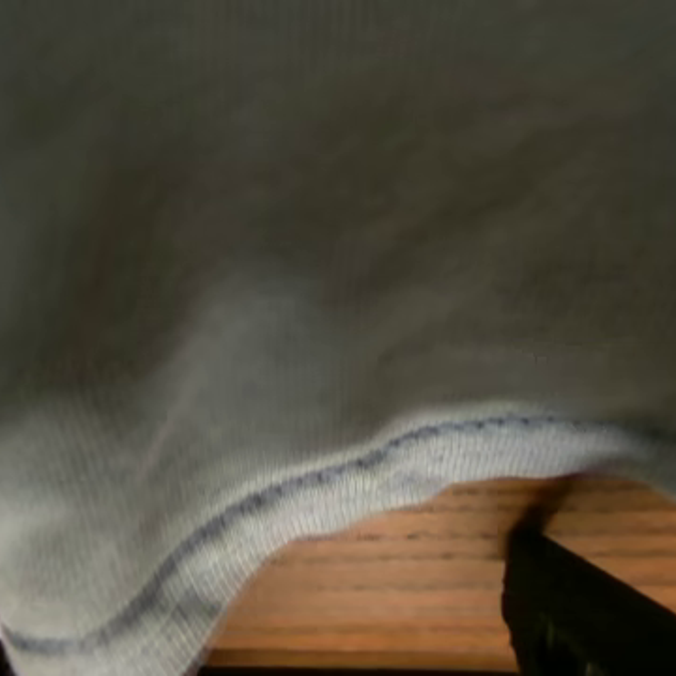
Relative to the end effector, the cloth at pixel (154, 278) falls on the left.
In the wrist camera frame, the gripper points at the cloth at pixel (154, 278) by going up.
